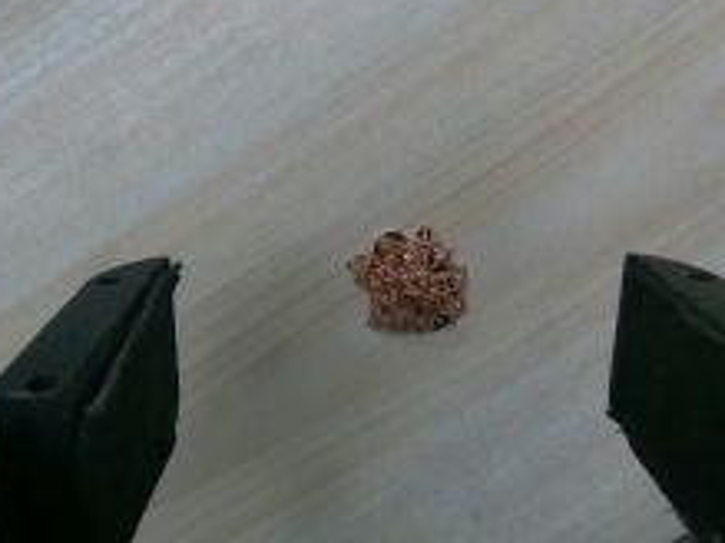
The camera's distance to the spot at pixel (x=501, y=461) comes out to 138 millimetres.
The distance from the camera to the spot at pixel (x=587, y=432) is 140 millimetres.
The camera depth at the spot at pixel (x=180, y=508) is 133 millimetres.
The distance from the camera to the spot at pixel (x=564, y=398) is 138 millimetres.
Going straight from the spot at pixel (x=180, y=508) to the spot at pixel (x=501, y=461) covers 61 millimetres.
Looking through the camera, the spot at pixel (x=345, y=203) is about 130 millimetres away.
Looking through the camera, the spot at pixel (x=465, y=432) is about 137 millimetres away.
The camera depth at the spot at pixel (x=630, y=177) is 136 millimetres.
